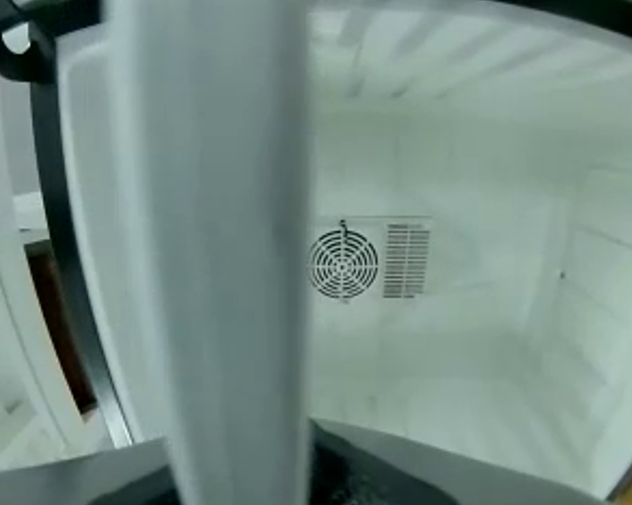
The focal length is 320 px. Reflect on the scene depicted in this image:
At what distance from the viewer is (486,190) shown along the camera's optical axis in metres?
0.338

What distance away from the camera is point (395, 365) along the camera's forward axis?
0.406 metres

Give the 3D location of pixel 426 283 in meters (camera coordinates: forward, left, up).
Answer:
(0.372, -0.128, -0.036)

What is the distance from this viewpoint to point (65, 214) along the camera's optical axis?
0.460 feet

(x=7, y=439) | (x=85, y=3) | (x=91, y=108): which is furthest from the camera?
(x=7, y=439)

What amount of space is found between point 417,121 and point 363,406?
0.341 metres

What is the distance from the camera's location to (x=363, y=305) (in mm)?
380

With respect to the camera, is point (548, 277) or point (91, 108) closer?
point (91, 108)

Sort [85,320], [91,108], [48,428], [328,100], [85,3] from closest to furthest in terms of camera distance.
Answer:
[85,3] < [91,108] < [85,320] < [328,100] < [48,428]

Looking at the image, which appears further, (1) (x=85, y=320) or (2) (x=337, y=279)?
(2) (x=337, y=279)

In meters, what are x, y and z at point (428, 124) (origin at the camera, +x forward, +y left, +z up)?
(0.318, -0.116, 0.131)

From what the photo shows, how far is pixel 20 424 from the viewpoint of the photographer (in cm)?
128.5

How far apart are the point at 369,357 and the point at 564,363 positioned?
0.233 metres

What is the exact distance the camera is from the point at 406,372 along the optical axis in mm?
409

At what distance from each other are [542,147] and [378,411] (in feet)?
1.191

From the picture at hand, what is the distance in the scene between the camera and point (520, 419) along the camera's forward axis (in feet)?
1.086

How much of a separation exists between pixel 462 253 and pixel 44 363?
2.023m

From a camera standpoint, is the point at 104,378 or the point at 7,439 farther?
the point at 7,439

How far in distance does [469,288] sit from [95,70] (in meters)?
0.401

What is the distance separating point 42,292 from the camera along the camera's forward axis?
1.495 metres

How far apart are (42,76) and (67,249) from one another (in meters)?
0.092

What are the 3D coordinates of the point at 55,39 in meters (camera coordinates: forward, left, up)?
(0.112, 0.124, 0.106)

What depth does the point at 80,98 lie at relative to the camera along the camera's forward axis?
0.413 feet
